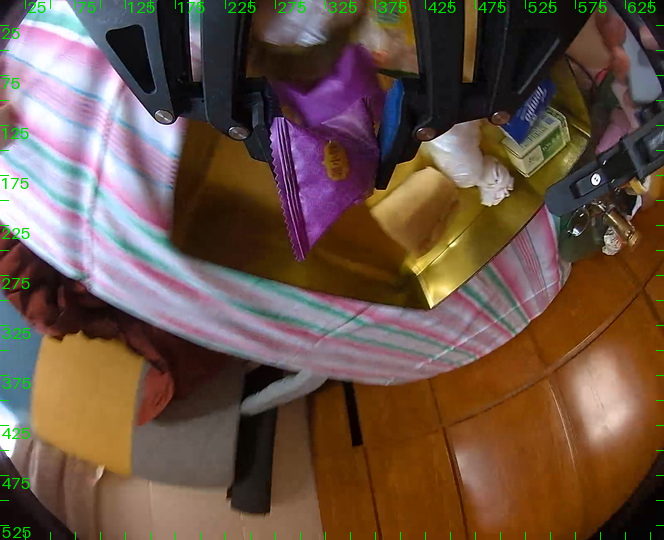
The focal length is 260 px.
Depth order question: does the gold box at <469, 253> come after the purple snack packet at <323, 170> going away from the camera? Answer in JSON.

{"answer": true}

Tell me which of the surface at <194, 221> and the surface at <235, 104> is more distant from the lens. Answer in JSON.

{"answer": "surface at <194, 221>"}

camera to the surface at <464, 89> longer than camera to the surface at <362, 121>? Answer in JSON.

{"answer": false}

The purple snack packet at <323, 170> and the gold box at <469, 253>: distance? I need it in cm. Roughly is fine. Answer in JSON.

{"answer_cm": 22}

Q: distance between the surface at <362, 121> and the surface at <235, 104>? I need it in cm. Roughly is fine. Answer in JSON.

{"answer_cm": 5}

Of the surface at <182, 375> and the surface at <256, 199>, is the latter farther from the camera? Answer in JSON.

{"answer": false}

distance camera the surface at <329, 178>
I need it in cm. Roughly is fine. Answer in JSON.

{"answer_cm": 9}

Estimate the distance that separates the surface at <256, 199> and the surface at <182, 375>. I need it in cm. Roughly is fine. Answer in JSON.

{"answer_cm": 57}

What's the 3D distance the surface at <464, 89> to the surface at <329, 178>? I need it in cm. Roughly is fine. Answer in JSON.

{"answer_cm": 6}

